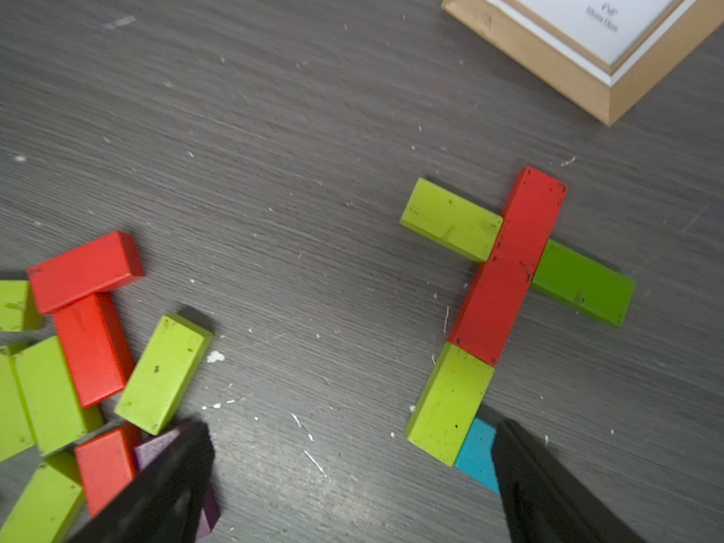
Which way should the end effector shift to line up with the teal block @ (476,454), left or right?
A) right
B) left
A

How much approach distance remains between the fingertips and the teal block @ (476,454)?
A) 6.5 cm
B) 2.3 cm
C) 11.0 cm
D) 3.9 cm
A

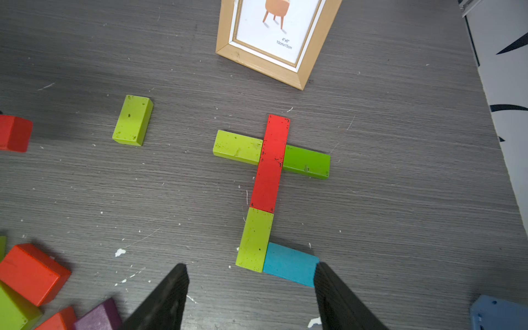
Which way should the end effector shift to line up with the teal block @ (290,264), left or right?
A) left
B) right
B

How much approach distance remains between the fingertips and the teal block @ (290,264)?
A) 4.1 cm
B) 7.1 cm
B

